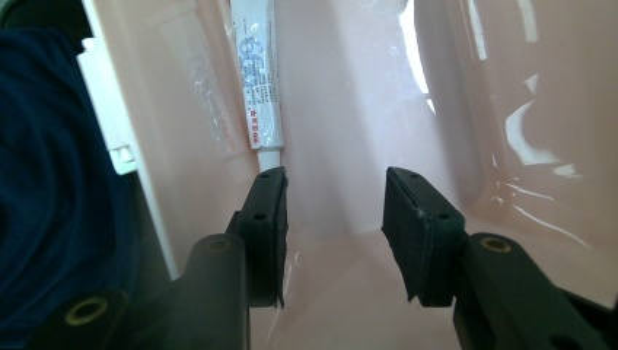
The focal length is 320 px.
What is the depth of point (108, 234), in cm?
28.8
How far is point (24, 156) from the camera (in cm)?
26.1
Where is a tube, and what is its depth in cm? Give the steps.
Location: (255, 80)
Opposite edges: (240, 76), (275, 74)
Size in the image = √((275 − 240)² + (76 − 74)²) = 35 px
Physical size ≈ 2.3 cm
Depth = focal length × physical size / size in the image = 320 × 2.3 / 35 = 21.0 cm
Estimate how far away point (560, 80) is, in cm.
19.7
